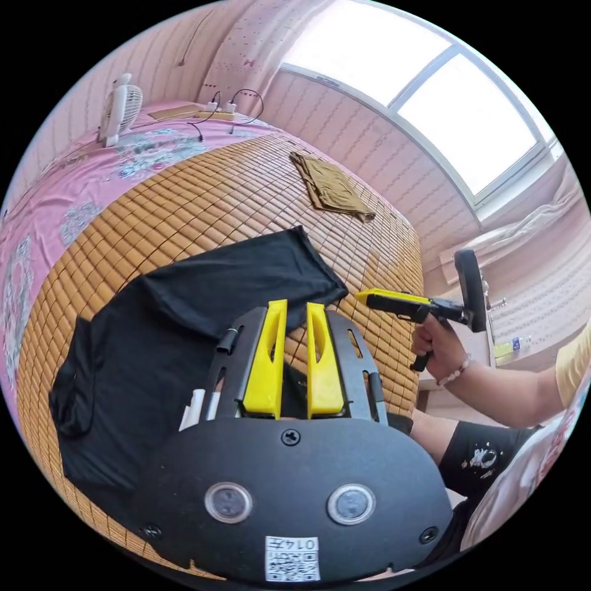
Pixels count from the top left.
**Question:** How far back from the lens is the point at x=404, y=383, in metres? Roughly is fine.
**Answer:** Roughly 0.35 m from the viewpoint.

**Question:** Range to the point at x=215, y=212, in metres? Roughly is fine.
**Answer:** 0.30 m or so.

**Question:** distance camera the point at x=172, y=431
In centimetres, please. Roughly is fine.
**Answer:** Depth: 15 cm.

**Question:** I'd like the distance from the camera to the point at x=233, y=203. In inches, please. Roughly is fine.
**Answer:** It's 13 in away.

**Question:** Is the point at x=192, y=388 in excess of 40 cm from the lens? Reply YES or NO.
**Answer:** NO

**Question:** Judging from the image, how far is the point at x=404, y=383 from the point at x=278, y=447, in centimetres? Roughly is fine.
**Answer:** 44 cm

